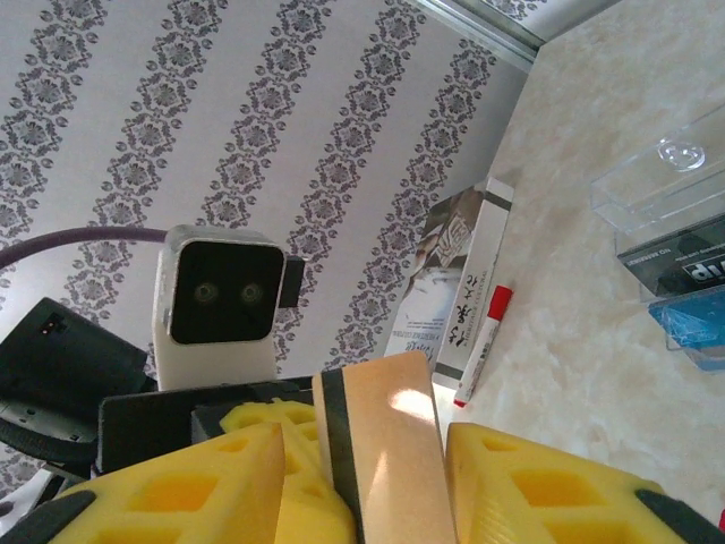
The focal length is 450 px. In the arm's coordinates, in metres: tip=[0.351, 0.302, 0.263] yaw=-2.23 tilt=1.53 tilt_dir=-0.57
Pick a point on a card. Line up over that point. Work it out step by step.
Card: at (391, 453)
Going straight down, the gripper lands at: (376, 448)
Error right in the picture ≈ 0.002 m
Error up in the picture ≈ -0.002 m
Picture right, in the arm's axes = (cos(yaw), sin(yaw)) = (cos(-2.23), sin(-2.23)) = (-0.612, -0.790)
Picture up, in the arm's axes = (-sin(yaw), cos(yaw)) = (0.790, -0.612)
Move = error right × picture right + error up × picture up = 0.002 × (-0.612, -0.790) + (-0.002) × (0.790, -0.612) = (-0.003, 0.000) m
New position = tip + move = (0.351, 0.302) + (-0.003, 0.000) = (0.348, 0.302) m
Length of the move = √((-0.003)² + 0.000²) = 0.003 m
Already lined up (within 0.02 m)? 0.003 < 0.02, so yes
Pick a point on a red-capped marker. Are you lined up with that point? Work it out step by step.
Red-capped marker: at (483, 347)
Going straight down, the gripper lands at: (376, 448)
Error right in the picture ≈ -0.164 m, after correcting for the viewing angle (in raw pixels, the point is right of the landing spot)
Error up in the picture ≈ 0.324 m
Picture right, in the arm's axes = (cos(yaw), sin(yaw)) = (cos(-2.23), sin(-2.23)) = (-0.612, -0.790)
Picture up, in the arm's axes = (-sin(yaw), cos(yaw)) = (0.790, -0.612)
Move = error right × picture right + error up × picture up = -0.164 × (-0.612, -0.790) + 0.324 × (0.790, -0.612) = (0.356, -0.069) m
New position = tip + move = (0.351, 0.302) + (0.356, -0.069) = (0.707, 0.233) m
Length of the move = √(0.356² + (-0.069)²) = 0.363 m
Lined up (within 0.02 m)? 0.363 ≥ 0.02, so no
